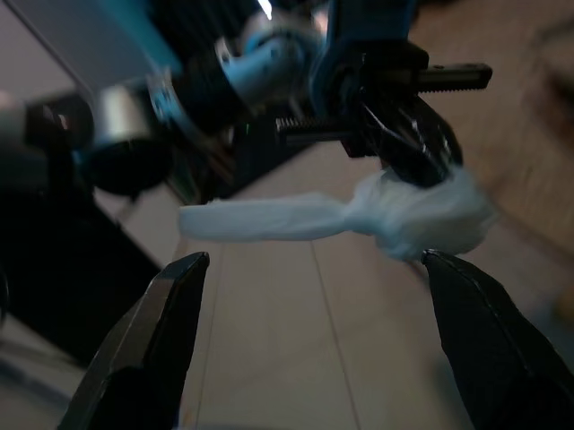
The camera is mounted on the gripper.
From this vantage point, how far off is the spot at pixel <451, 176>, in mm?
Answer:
About 139 mm.
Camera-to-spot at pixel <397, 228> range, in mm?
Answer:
About 143 mm.
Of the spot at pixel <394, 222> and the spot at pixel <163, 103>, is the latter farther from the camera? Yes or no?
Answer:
Yes.
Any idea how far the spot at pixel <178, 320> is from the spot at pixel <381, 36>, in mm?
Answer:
About 154 mm.
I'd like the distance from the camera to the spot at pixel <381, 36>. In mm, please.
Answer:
About 167 mm.
